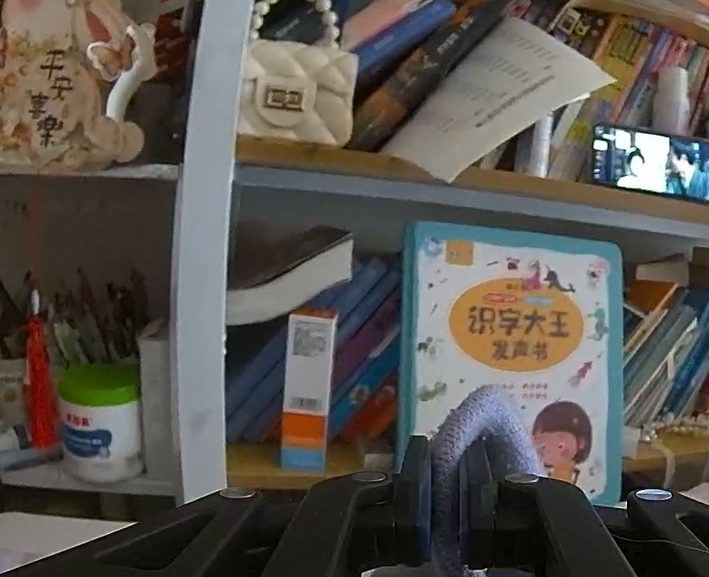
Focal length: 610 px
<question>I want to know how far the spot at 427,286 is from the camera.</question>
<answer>Depth: 554 mm.</answer>
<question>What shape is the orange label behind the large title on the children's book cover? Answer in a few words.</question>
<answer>A wide oval</answer>
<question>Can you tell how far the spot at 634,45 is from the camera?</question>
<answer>603 mm or so.</answer>
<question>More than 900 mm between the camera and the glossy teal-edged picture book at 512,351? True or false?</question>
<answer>False</answer>
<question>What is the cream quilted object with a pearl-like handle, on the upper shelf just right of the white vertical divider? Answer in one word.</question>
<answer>Handbag</answer>
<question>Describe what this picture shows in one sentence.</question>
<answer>A gripper holds a fuzzy pale purple item in front of shelves filled with books, a children's picture book, a small cream handbag, a tub with a green lid and other odds and ends.</answer>
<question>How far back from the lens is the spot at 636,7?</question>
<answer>Somewhere near 565 mm.</answer>
